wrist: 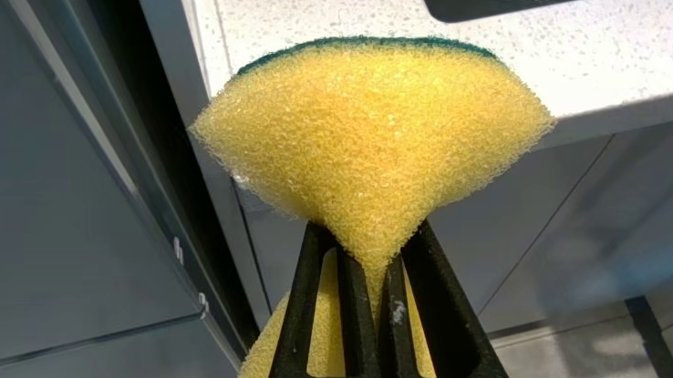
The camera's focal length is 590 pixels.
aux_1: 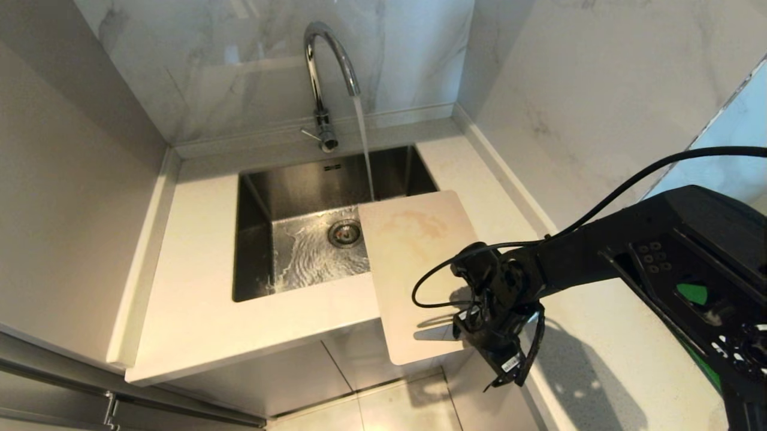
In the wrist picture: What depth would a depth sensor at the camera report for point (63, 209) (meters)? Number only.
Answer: 0.239
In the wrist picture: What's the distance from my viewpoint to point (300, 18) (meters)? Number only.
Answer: 0.410
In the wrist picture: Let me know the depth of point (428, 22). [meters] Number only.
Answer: 0.414
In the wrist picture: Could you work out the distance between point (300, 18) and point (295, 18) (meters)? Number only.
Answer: 0.003
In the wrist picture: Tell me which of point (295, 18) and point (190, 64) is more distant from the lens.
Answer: point (295, 18)
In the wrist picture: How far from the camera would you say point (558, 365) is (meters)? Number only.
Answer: 1.160
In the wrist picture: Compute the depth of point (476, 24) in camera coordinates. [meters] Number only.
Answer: 0.446
